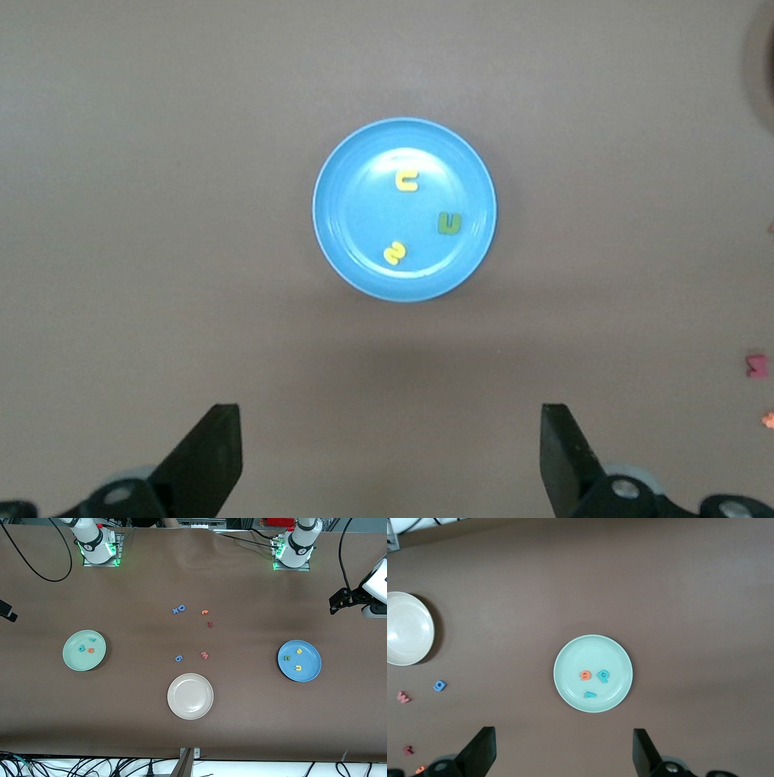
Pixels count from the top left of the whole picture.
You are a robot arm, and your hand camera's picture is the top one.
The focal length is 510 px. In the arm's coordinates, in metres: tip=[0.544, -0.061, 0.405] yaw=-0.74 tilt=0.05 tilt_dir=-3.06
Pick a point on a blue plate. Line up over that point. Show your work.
Blue plate: pixel (349, 184)
Going straight down, the gripper lands at: (428, 231)
Gap right in the image ≈ -0.086 m
Gap up in the image ≈ 0.054 m
Image right, in the arm's axes = (cos(yaw), sin(yaw)) = (cos(-0.74), sin(-0.74)) = (0.738, -0.674)
Image up, in the arm's axes = (-sin(yaw), cos(yaw)) = (0.674, 0.738)
Move = gap right × image right + gap up × image up = -0.086 × (0.738, -0.674) + 0.054 × (0.674, 0.738) = (-0.027, 0.098) m
New position = tip + move = (0.544, -0.061) + (-0.027, 0.098) = (0.517, 0.037) m
Distance to move = √((-0.027)² + 0.098²) = 0.102 m
Lined up to begin with (within 0.02 m)? 0.102 ≥ 0.02, so no
